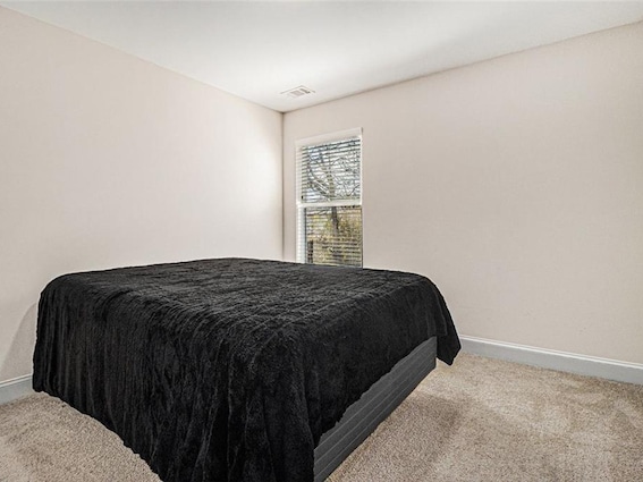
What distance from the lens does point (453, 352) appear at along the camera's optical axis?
2248mm

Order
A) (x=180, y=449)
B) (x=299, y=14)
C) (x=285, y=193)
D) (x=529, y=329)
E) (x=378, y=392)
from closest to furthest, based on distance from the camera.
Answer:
(x=180, y=449), (x=378, y=392), (x=299, y=14), (x=529, y=329), (x=285, y=193)

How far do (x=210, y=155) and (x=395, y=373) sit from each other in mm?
2682

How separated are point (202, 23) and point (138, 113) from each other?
96cm

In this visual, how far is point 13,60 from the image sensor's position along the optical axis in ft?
7.65

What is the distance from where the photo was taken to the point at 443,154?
3.09 metres

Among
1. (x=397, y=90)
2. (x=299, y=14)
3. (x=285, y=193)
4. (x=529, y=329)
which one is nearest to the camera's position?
(x=299, y=14)

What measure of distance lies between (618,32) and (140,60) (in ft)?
11.3

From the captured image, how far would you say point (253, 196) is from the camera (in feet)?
13.0

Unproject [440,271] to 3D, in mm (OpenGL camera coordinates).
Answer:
(1029, -264, -3117)

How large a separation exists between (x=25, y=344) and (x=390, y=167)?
3029 mm

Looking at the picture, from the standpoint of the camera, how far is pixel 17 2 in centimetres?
225

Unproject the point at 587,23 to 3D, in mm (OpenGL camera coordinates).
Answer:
(1743, 1423, -2324)

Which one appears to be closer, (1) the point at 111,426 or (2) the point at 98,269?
(1) the point at 111,426

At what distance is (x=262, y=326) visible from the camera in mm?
1254

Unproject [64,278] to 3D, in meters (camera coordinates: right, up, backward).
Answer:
(-1.55, -0.23, -2.28)

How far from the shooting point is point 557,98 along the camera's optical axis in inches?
101

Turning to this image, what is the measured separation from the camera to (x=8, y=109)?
2310 millimetres

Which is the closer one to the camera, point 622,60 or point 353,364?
point 353,364

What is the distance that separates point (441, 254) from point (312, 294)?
1750 mm

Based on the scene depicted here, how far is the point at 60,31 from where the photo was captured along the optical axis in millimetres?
2524

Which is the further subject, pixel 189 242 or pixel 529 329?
pixel 189 242

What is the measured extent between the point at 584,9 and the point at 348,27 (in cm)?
146
